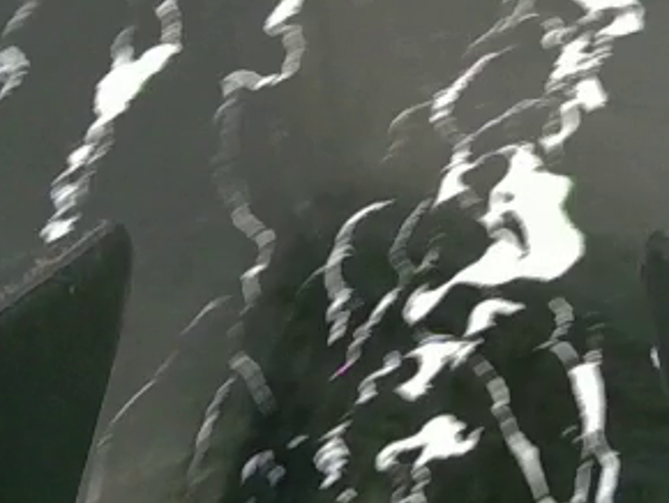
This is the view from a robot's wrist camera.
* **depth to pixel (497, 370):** 22.8 centimeters
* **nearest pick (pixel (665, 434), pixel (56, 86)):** Pixel (665, 434)
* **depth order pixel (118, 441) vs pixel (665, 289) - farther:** Pixel (118, 441)
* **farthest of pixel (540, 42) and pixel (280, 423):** Pixel (540, 42)
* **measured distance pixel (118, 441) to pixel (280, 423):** 4.0 centimeters
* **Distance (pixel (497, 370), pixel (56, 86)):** 15.2 centimeters
